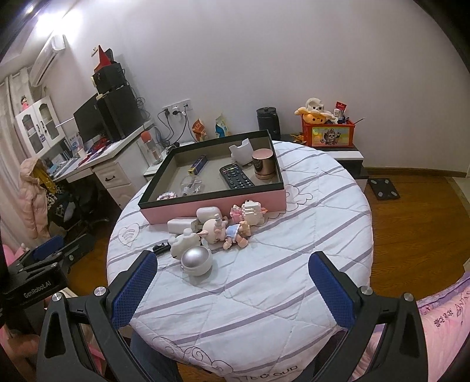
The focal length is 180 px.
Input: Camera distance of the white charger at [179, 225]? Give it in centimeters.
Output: Around 29.8 centimeters.
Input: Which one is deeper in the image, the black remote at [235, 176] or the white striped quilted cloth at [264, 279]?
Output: The black remote is the more distant one.
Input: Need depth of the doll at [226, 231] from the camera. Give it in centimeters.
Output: Estimated at 28.1 centimeters.
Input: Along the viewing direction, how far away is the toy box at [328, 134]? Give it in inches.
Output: Its depth is about 36.1 inches.
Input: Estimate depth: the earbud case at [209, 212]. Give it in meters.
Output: Somewhere near 0.299 meters.
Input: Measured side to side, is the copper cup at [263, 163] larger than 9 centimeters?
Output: no
